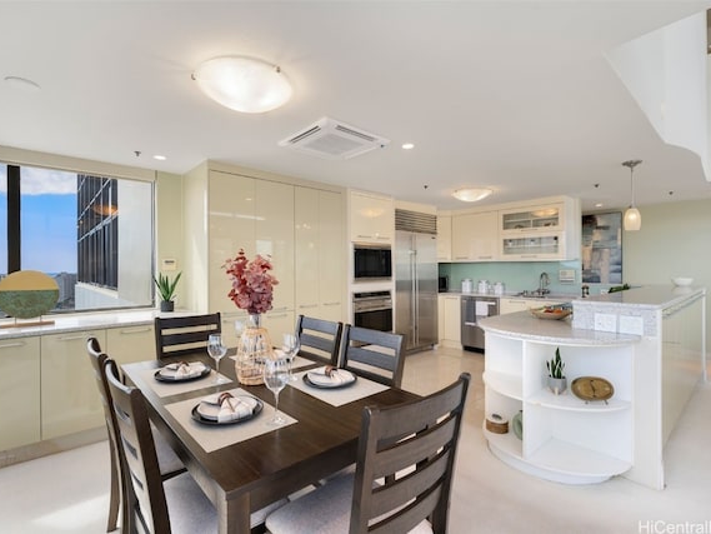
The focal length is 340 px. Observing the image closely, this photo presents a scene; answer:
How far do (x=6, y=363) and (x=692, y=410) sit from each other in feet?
18.1

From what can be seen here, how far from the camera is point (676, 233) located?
535 centimetres

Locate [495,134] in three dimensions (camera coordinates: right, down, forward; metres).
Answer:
(1.00, -0.95, 2.53)

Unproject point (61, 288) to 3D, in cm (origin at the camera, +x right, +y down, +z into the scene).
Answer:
(-262, 19, 296)

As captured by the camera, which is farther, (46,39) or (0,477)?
(0,477)

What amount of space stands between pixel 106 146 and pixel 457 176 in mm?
3238

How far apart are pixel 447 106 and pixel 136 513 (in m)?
2.46

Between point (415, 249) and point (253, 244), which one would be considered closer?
point (253, 244)

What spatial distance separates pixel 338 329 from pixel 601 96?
77.9 inches

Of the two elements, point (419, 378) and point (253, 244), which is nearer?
point (253, 244)

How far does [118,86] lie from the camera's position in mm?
1765

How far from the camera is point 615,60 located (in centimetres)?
165

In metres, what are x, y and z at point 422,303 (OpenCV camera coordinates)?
(1.02, 0.56, 5.35)

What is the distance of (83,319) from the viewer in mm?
2754

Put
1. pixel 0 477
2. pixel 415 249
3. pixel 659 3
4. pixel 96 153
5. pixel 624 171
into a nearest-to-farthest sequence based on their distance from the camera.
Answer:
pixel 659 3, pixel 0 477, pixel 96 153, pixel 624 171, pixel 415 249

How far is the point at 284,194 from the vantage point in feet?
11.7

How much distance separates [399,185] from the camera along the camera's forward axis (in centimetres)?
416

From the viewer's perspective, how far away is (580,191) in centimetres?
457

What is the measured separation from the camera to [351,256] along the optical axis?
14.0ft

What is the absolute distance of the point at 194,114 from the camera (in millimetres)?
2118

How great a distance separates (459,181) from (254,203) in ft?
7.42

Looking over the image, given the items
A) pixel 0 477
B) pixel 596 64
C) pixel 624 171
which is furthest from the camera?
pixel 624 171

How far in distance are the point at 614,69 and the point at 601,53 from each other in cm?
19
